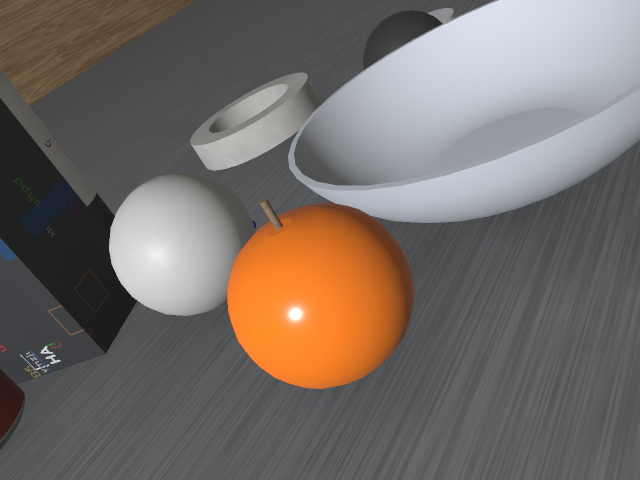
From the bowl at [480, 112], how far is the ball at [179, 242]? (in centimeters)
17 cm.
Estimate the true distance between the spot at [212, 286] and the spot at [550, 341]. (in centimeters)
14 cm.
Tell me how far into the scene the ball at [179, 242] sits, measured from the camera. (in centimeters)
24 cm.
